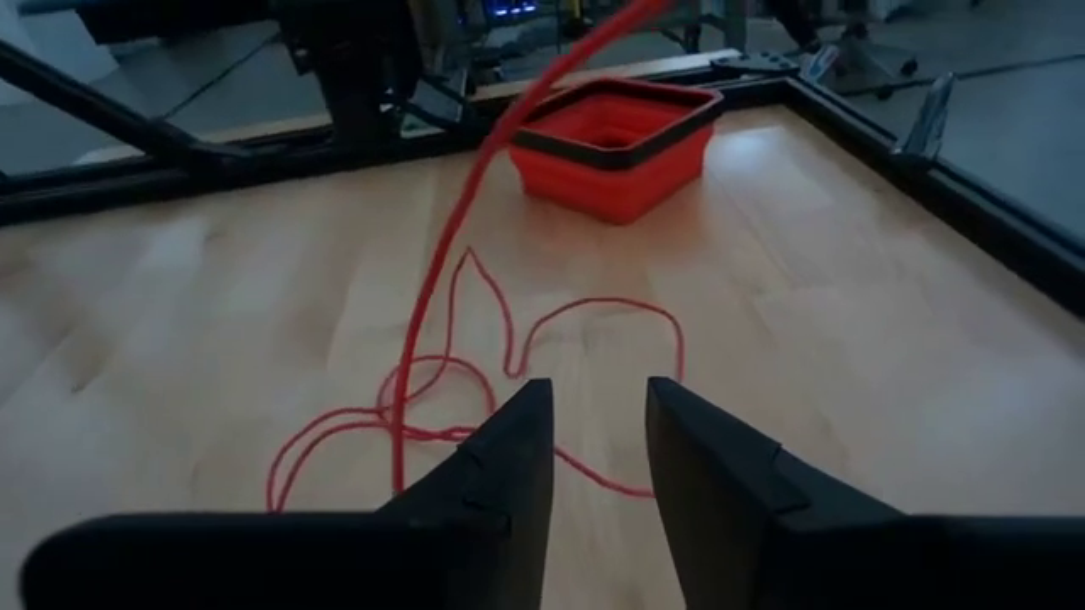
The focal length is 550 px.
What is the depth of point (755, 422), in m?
0.22
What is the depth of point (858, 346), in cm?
24.2
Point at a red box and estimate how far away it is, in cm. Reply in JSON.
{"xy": [638, 161], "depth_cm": 31.8}
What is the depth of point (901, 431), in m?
0.20
